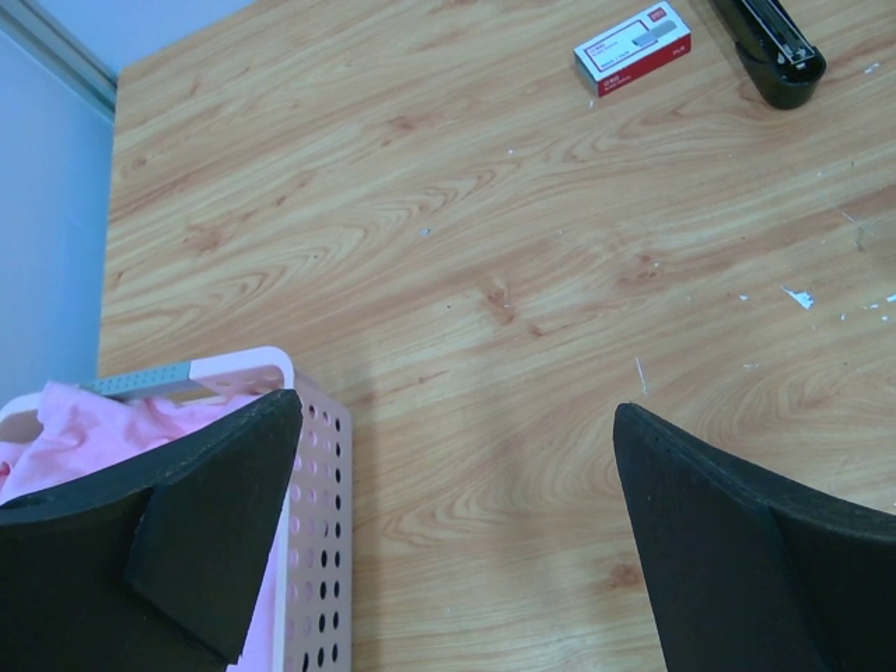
[request] Should the hand be moved left or right to match up with the red-and-white box seen at column 648, row 41? Answer in a sentence.
[reply] The answer is right.
[request] if the hand moves 0.67 meters straight ahead, does it still fall short of the red-and-white box seen at column 648, row 41
[reply] no
[request] Do we move right or left to line up with the pink basket seen at column 312, row 546? Tell me briefly.
[reply] left
[request] Estimate how much forward motion is left before the fingertips draw level with the pink basket seen at column 312, row 546. Tell me briefly.
[reply] 0.011 meters ahead.
